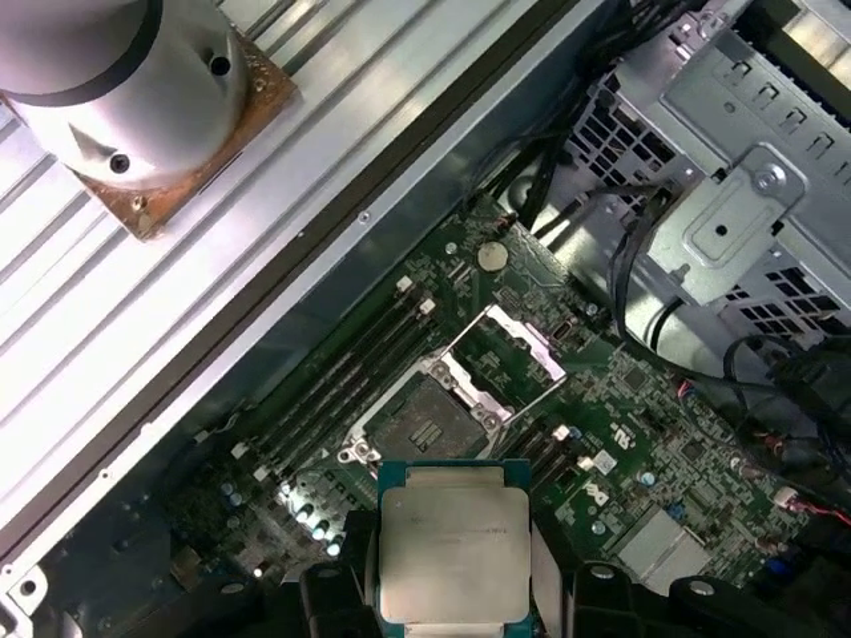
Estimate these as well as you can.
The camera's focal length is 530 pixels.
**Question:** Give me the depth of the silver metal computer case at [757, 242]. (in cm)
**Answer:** 26.7 cm

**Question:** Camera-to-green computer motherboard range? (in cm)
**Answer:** 34.6 cm

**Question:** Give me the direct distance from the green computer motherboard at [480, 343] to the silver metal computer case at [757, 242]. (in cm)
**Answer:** 16.4 cm

